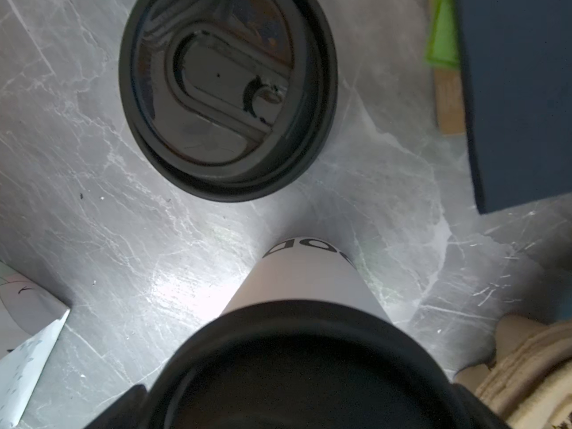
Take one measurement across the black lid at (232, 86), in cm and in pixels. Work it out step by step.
True span ≈ 8.1 cm
Opposite edges: (120, 86), (336, 86)
Span in the image = 336 − 120 = 216 px
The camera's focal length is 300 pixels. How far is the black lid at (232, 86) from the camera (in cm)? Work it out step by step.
Depth = focal length × true span / span in the image = 300 × 8.1 / 216 = 11.2 cm
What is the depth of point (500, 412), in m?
0.133
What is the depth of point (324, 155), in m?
0.164
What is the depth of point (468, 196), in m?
0.166
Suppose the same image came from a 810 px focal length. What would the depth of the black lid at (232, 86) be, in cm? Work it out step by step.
Depth = focal length × true span / span in the image = 810 × 8.1 / 216 = 30.4 cm
